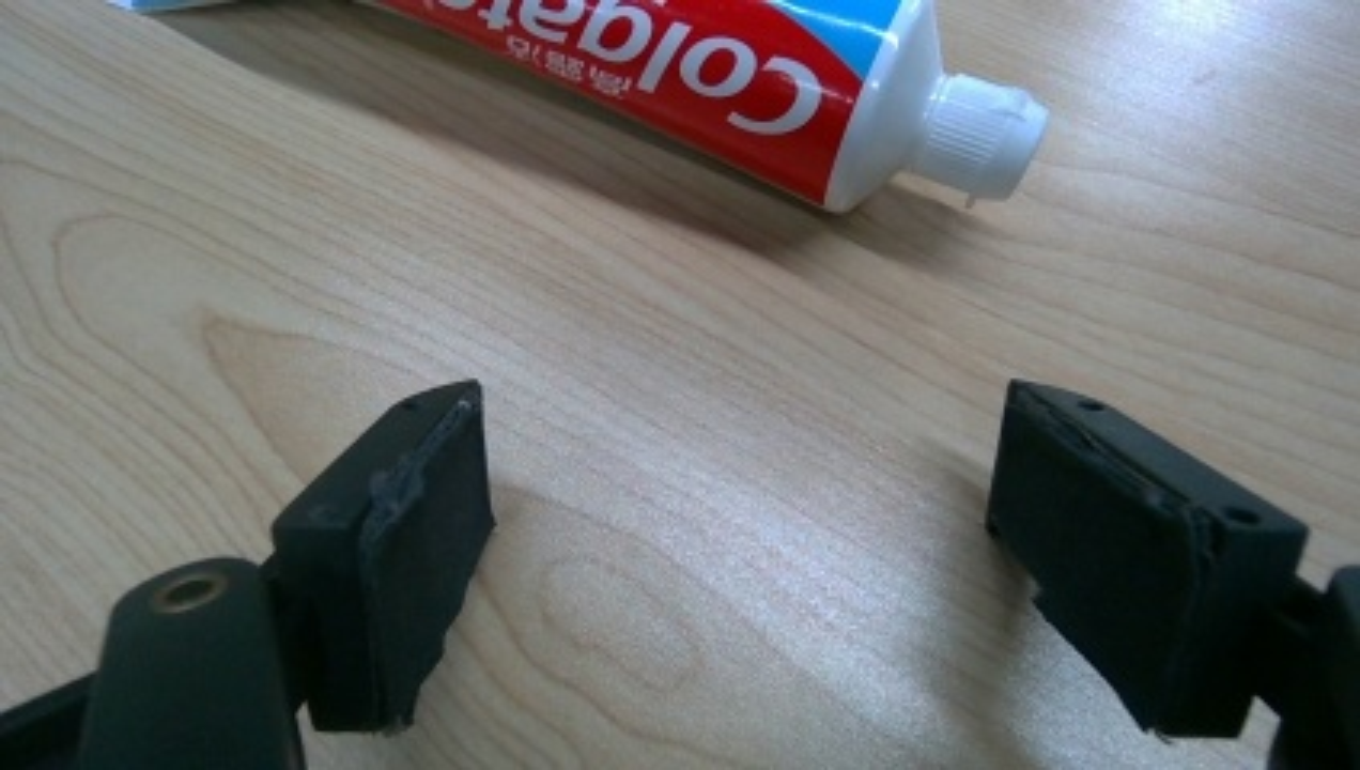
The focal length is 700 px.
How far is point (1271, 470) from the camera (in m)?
0.108
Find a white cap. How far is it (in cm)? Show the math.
Position in the image: (983, 120)
Edges: (927, 114), (1028, 157)
Span in the image = √((1028 - 927)² + (157 - 114)²) = 110 px
Actual span ≈ 1.7 cm
Distance = focal length × actual span / span in the image = 700 × 1.7 / 110 = 10.8 cm
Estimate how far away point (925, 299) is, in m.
0.124
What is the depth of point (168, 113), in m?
0.150
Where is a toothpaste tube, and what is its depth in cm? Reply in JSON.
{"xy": [800, 88], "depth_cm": 10.7}
